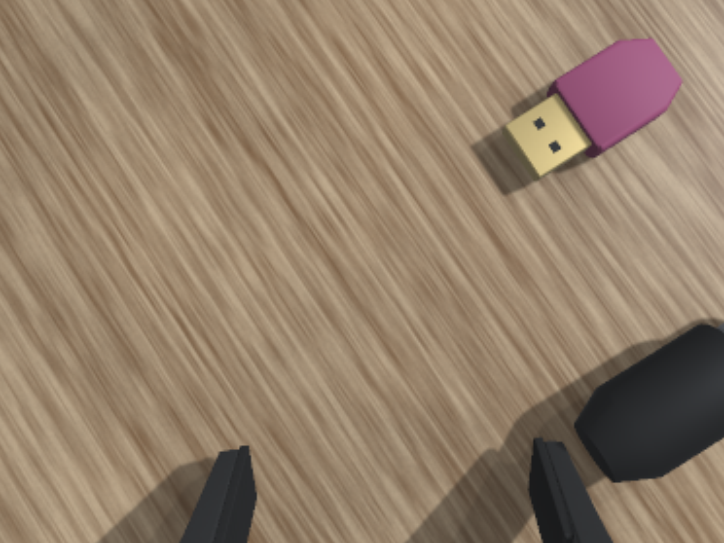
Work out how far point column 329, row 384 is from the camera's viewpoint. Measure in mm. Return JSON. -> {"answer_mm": 120}
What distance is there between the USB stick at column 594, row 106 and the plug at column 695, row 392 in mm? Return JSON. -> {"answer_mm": 54}
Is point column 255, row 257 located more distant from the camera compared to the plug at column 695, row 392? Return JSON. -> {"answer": true}
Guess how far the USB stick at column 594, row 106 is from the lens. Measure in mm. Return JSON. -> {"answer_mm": 114}
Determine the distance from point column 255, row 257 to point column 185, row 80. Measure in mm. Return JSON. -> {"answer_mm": 39}
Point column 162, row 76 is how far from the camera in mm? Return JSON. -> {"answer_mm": 127}
